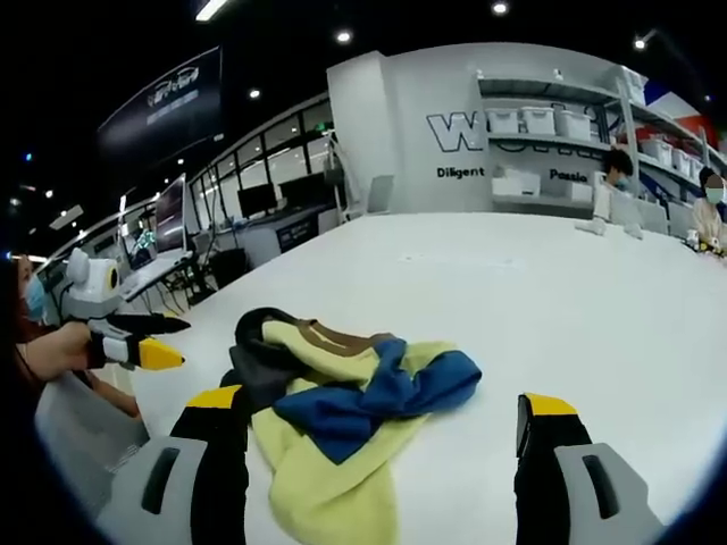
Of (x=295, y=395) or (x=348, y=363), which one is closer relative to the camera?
(x=295, y=395)

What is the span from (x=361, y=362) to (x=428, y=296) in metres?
0.193

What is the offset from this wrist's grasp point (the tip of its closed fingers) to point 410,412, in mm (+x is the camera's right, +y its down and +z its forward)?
(17, 53, 54)

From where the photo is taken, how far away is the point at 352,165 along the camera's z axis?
2443 mm

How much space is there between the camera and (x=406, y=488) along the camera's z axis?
13.1cm

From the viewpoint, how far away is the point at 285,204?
11.638ft

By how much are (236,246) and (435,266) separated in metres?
2.498

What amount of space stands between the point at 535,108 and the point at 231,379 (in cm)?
235.4

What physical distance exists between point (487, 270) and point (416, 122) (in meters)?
2.532

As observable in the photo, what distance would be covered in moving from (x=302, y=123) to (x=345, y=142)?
153.9 centimetres

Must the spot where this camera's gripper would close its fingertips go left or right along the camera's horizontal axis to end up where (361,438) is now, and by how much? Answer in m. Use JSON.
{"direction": "left", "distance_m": 0.024}

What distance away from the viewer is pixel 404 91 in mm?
2075

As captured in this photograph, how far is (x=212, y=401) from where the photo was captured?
7.5 centimetres

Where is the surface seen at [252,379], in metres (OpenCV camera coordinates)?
(-0.131, 0.100, 0.214)

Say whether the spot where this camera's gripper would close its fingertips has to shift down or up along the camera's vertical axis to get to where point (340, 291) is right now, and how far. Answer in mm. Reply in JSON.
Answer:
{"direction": "up", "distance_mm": 42}

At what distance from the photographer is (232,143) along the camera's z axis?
3549mm

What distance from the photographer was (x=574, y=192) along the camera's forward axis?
1.477m

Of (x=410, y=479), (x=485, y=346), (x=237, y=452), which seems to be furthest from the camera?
(x=485, y=346)

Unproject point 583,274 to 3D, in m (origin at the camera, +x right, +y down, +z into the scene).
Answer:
(0.422, -0.021, 0.357)

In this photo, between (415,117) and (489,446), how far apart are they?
2.887 m

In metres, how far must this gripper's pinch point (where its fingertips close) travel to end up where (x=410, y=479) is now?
0.096

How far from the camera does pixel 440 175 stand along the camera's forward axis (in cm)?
240.8

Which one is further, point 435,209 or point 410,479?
point 435,209

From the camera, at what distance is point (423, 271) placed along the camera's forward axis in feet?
1.574

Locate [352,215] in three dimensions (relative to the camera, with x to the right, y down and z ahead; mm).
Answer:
(-273, -784, 2620)

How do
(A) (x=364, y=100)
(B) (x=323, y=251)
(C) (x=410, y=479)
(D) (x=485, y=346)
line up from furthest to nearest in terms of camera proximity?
(A) (x=364, y=100), (B) (x=323, y=251), (D) (x=485, y=346), (C) (x=410, y=479)
